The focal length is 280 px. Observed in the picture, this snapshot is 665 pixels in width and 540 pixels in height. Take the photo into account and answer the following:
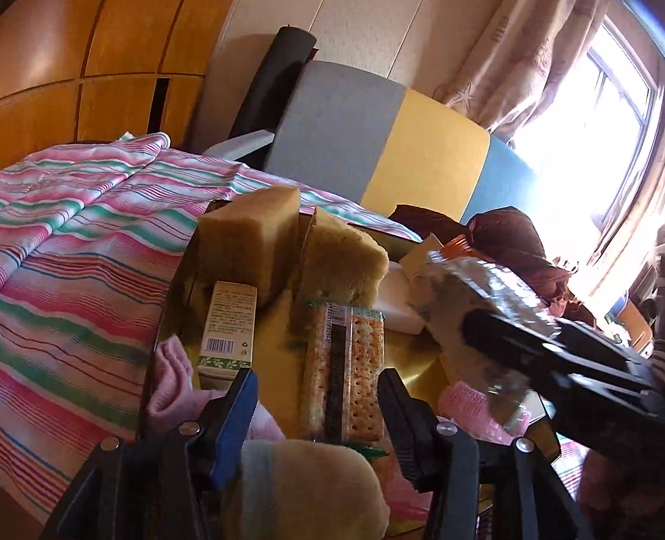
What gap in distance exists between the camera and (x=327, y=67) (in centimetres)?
84.7

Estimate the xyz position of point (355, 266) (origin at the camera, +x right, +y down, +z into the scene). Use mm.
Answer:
(16, -3, 195)

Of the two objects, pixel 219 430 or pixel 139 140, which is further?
pixel 139 140

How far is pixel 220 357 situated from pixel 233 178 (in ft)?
1.139

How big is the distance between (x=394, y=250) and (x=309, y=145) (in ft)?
2.497

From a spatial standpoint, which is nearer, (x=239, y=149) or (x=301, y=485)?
(x=301, y=485)

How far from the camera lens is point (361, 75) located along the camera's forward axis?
0.854 metres

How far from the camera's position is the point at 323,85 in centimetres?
86.2

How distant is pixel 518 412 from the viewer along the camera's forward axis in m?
0.101

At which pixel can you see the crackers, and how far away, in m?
[346,373], 0.153 m

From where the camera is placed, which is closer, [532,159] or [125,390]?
[125,390]

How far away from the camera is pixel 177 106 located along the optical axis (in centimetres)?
90.0

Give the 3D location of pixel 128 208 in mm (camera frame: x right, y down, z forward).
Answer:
(-243, -82, 270)

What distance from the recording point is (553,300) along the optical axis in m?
0.512

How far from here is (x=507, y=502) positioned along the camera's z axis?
43 millimetres

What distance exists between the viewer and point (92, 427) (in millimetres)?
95

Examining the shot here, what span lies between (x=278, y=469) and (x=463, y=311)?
109 millimetres

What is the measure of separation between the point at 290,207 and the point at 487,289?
0.475 feet
